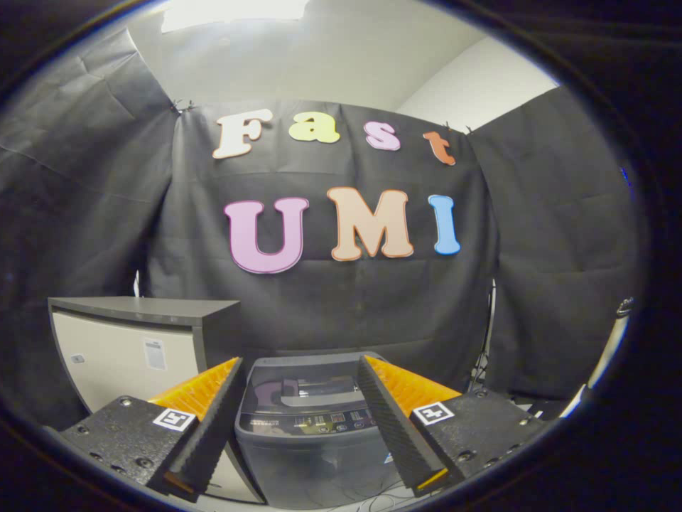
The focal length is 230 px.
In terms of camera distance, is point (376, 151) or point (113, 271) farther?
point (376, 151)

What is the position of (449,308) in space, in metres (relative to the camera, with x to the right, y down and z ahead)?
(0.467, 0.243, 0.889)

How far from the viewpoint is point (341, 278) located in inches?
31.86

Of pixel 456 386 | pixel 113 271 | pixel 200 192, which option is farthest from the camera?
pixel 456 386

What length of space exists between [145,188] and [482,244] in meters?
1.480

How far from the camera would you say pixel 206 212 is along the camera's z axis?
2.442ft

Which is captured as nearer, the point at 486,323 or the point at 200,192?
the point at 200,192

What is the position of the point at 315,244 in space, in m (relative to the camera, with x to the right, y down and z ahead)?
(-0.089, -0.044, 0.805)

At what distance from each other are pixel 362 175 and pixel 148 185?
853mm

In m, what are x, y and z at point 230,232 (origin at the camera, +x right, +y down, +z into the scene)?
(-0.388, -0.101, 0.756)

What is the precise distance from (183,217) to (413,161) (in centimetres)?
101.4

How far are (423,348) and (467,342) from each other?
272mm

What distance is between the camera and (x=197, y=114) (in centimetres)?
77.6

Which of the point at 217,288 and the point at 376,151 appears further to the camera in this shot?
the point at 376,151

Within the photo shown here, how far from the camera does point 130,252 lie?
55.8 centimetres

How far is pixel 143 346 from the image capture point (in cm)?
19.4

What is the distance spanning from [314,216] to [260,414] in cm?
71.1

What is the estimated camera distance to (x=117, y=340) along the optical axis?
0.590 feet

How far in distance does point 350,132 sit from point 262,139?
392 millimetres

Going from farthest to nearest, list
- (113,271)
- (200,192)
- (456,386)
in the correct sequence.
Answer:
(456,386)
(200,192)
(113,271)

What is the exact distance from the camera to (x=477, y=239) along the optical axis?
0.971 metres

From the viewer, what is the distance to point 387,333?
0.816 metres

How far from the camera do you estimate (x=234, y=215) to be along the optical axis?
0.764 m
